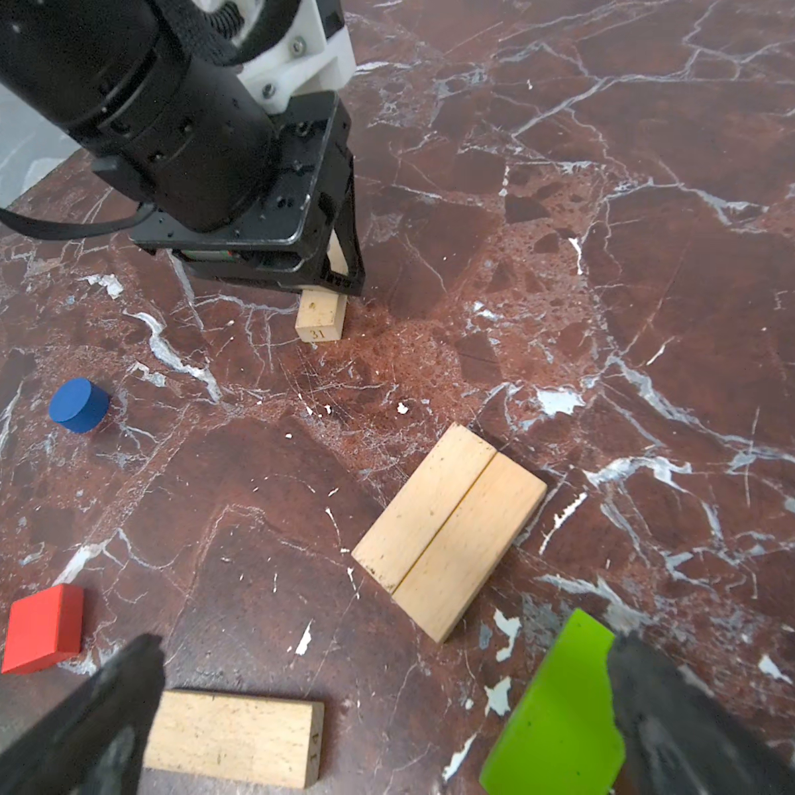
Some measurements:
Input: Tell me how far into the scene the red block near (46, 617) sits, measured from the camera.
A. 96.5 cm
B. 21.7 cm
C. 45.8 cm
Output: B. 21.7 cm
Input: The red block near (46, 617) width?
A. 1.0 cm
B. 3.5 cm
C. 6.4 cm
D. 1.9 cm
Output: B. 3.5 cm
